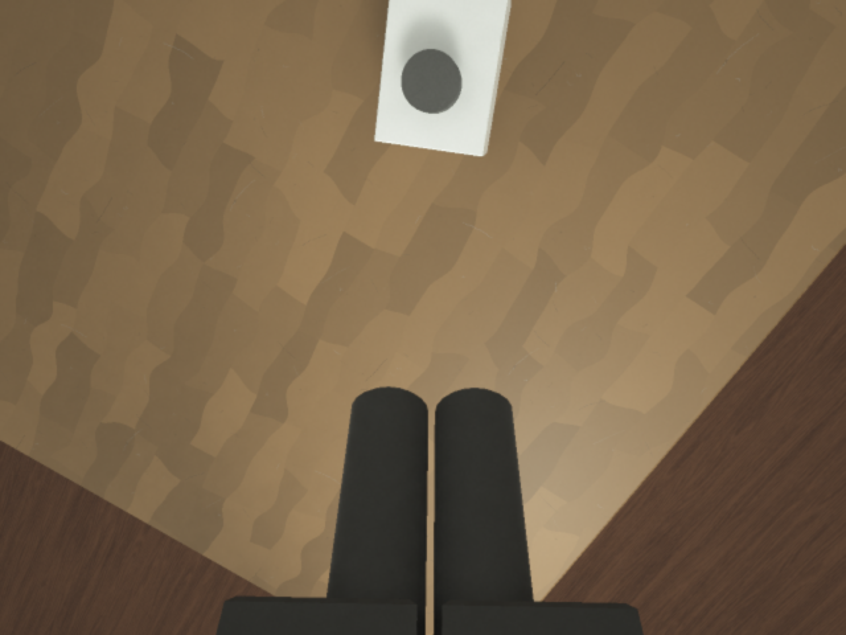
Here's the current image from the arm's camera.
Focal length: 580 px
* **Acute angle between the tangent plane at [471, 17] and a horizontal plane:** 0°
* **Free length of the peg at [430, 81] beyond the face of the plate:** 1.1 cm
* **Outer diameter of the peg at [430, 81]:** 2.3 cm
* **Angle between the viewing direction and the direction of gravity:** 19°
